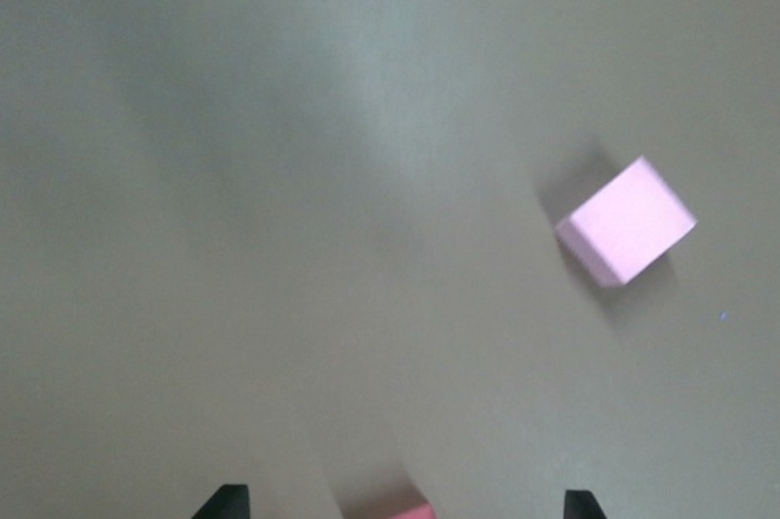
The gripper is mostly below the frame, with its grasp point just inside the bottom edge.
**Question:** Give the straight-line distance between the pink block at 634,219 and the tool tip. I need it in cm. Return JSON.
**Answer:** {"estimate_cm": 27.1}

